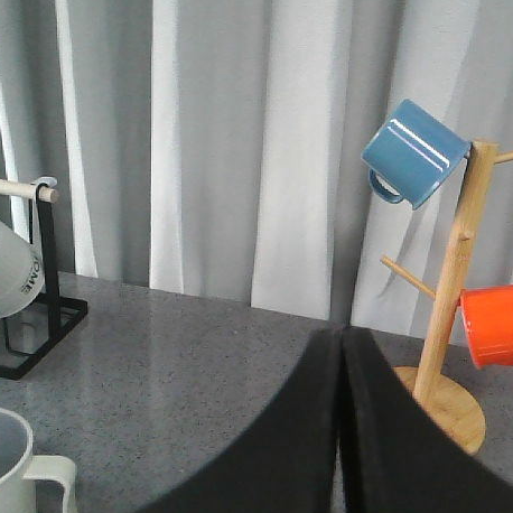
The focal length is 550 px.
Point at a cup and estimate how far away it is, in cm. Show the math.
Pixel: (413, 152)
Opposite edges: (377, 133), (441, 182)
Span in the image = sqrt((441 - 377)^2 + (182 - 133)^2) = 81 px
Physical span: about 6.5 cm
Depth = focal length * physical span / span in the image = 550 * 6.5 / 81 = 44.1 cm
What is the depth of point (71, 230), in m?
0.728
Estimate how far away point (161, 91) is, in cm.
60.3
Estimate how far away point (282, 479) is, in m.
0.062
